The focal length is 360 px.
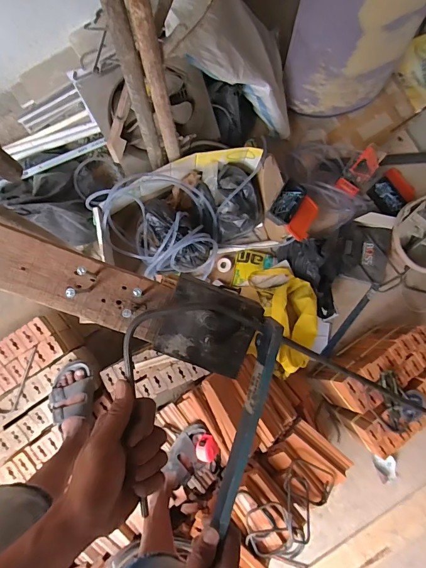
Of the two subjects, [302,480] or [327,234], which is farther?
[327,234]

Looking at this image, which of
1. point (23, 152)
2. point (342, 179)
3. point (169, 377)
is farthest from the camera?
point (342, 179)

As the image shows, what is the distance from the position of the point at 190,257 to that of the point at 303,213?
0.426 m

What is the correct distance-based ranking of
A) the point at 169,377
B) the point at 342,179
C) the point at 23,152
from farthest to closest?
the point at 342,179, the point at 23,152, the point at 169,377

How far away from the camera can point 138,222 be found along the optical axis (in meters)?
1.235

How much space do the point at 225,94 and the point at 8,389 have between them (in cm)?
107.9

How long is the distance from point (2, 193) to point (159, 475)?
42.82 inches

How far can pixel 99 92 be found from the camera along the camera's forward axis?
3.490 ft

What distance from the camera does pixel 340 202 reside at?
1.336m

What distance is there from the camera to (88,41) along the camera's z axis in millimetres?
1097

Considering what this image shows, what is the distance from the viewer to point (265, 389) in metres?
0.350

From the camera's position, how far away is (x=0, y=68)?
1.090 m

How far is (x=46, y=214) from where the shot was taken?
107.3cm

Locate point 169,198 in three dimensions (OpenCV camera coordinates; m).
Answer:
(-0.142, -0.282, 1.198)

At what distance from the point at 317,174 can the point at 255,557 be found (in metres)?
1.254

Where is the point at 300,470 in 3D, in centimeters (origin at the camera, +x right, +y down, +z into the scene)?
(26.2, 56.3, 109.6)

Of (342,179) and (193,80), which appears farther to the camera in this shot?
(342,179)

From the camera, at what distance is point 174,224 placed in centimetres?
108.1

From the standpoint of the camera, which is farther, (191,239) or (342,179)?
(342,179)

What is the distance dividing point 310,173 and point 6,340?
1.138 m

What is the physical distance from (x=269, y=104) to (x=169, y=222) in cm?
49.9

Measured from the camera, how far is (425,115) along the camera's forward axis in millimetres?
1540

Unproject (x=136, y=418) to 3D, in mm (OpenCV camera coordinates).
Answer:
(-70, 123, 331)
